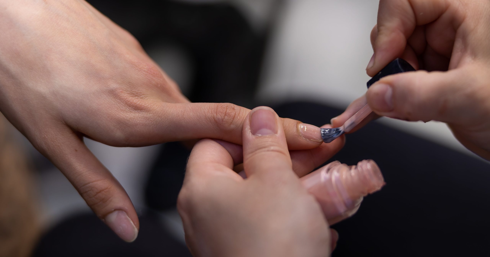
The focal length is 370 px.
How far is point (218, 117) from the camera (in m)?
0.18
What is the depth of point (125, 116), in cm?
18.1
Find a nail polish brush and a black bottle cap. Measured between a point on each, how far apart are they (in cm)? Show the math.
Nail polish brush: pixel (366, 109), depth: about 17.5 cm
Black bottle cap: pixel (392, 70), depth: about 16.9 cm
Gap across the image: about 2.0 cm
Depth gap = 17.5 - 16.9 = 0.6 cm
Distance = sqrt(gap across the image^2 + depth gap^2) = sqrt(2.0^2 + 0.6^2) = 2.1 cm
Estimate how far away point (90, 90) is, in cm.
17.8
